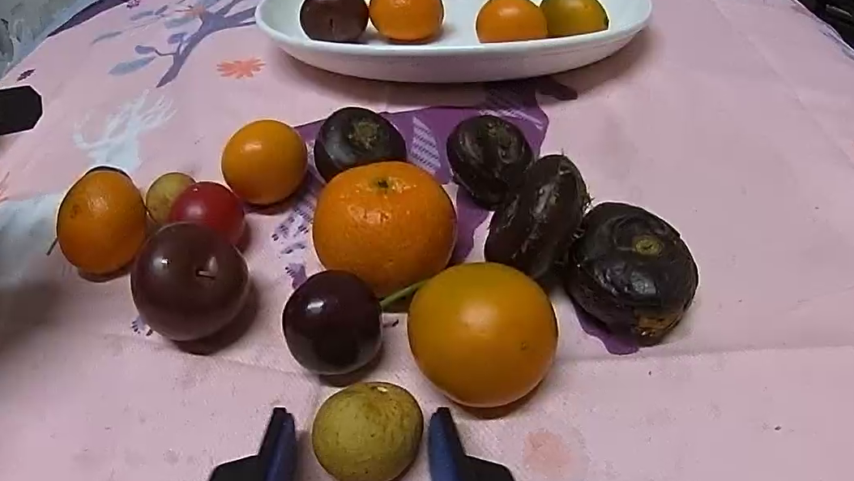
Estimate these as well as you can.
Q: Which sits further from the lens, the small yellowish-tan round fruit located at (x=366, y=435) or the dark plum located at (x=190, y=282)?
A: the dark plum
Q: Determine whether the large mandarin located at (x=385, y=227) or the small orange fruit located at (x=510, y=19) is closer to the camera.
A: the large mandarin
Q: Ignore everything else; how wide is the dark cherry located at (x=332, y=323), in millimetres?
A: ~27 mm
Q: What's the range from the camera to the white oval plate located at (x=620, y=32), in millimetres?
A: ~197 mm
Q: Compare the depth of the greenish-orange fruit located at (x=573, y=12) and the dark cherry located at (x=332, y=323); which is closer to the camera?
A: the dark cherry
